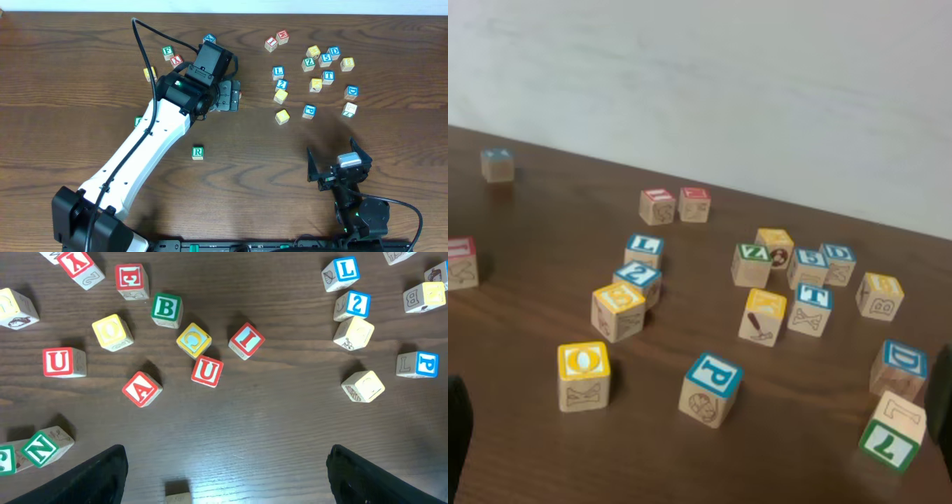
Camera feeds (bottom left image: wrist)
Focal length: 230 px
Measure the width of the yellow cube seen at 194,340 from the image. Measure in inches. 1.3 in
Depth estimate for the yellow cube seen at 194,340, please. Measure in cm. 25.7 cm
